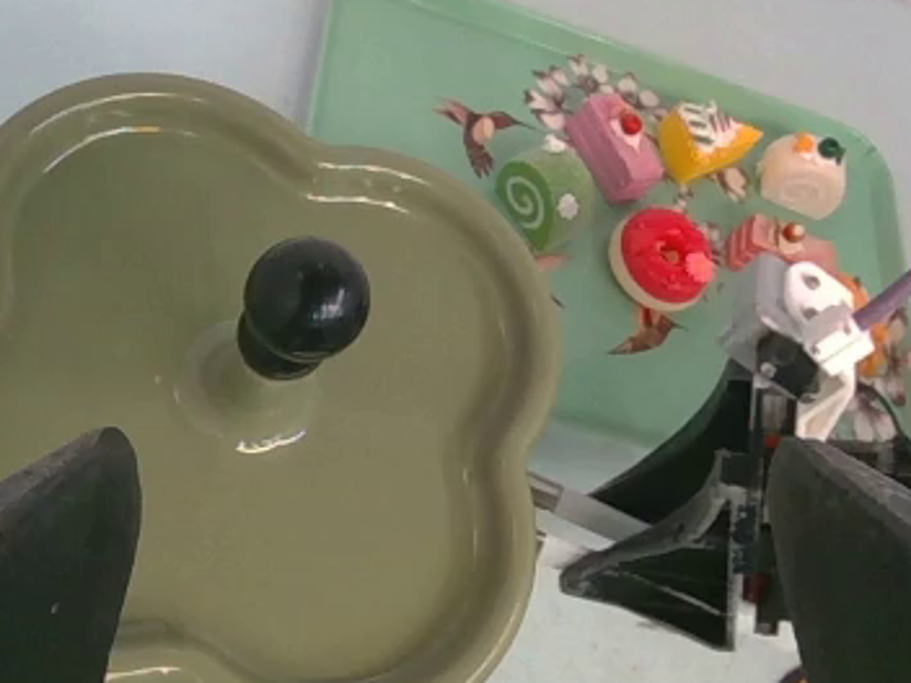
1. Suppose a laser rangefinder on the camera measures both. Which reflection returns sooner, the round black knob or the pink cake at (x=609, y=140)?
The round black knob
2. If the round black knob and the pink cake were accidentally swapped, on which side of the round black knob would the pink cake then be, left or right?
Left
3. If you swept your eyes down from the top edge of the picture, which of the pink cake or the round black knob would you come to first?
The pink cake
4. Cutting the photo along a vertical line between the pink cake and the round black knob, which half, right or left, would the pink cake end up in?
Right
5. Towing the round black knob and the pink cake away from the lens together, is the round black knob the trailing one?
Yes
